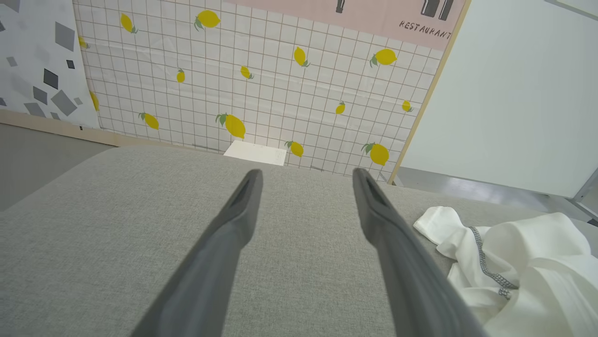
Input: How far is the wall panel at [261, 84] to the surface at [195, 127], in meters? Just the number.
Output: 0.32
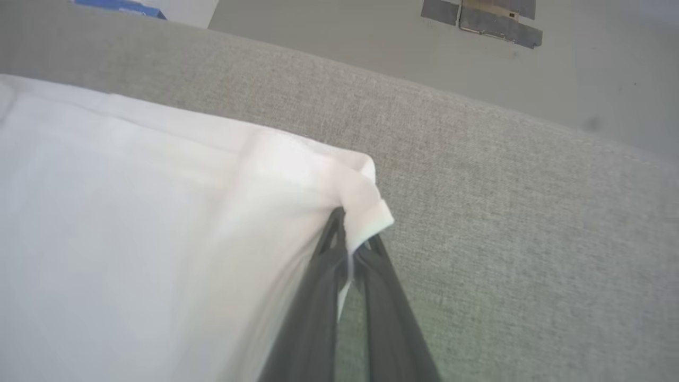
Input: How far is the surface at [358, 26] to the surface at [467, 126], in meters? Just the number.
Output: 0.45
